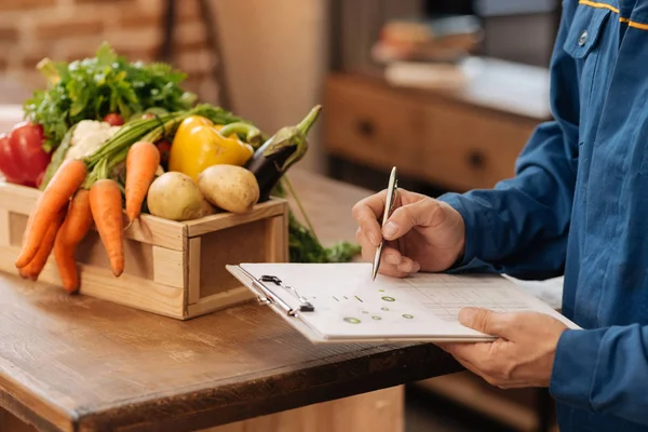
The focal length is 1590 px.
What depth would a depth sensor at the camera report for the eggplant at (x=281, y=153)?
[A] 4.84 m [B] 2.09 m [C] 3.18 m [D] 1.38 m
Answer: B
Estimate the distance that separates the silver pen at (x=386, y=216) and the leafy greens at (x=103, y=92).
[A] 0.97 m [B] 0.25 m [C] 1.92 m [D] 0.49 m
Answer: D
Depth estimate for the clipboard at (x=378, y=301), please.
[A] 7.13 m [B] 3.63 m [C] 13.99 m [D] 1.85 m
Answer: D
